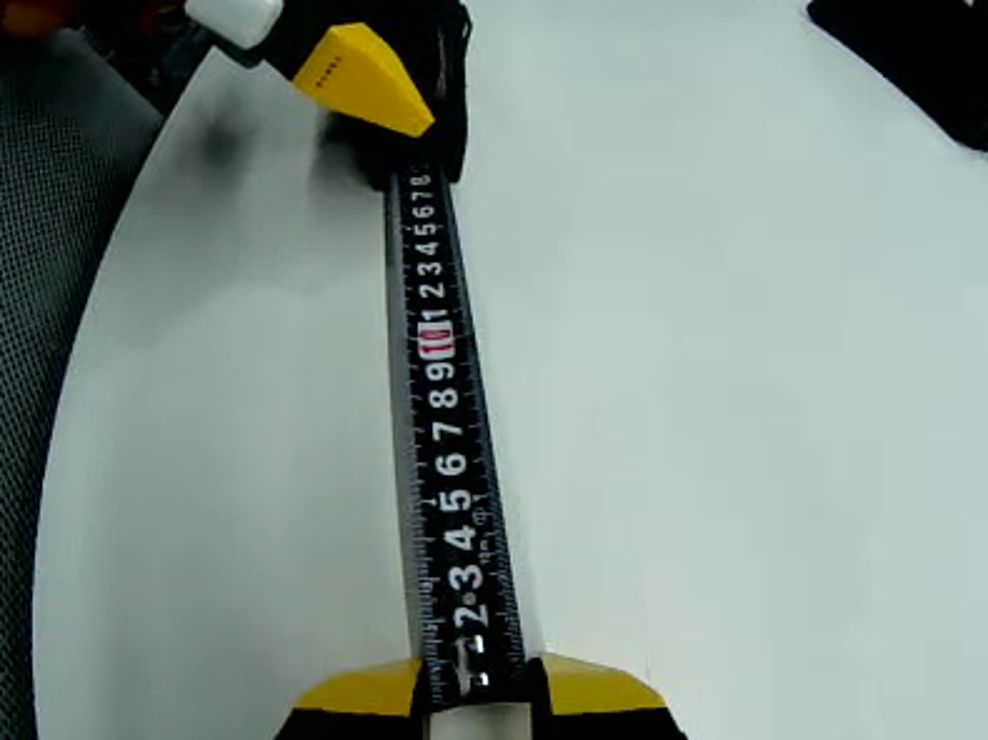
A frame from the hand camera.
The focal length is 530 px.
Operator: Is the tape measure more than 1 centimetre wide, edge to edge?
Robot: yes
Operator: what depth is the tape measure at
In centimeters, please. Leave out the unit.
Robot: 12.8
